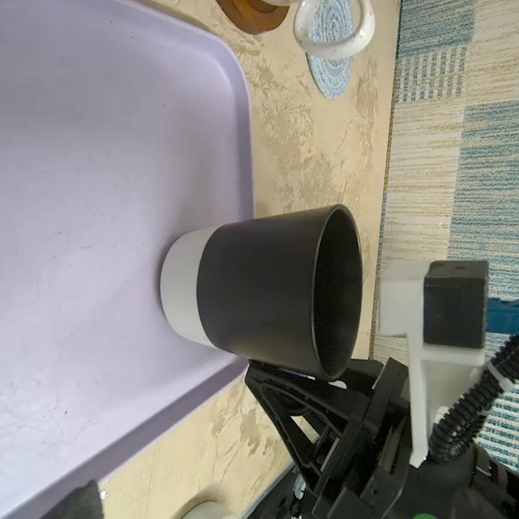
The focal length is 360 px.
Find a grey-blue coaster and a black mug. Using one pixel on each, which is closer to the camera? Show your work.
Grey-blue coaster: pixel (332, 21), depth ≈ 35.9 cm
Black mug: pixel (264, 279), depth ≈ 17.6 cm
Comparison: 17.6 < 35.9
Closer: black mug
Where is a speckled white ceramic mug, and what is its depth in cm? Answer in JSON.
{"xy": [339, 52], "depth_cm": 22.5}
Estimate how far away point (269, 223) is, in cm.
19.2
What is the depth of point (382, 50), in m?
0.50
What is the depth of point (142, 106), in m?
0.20
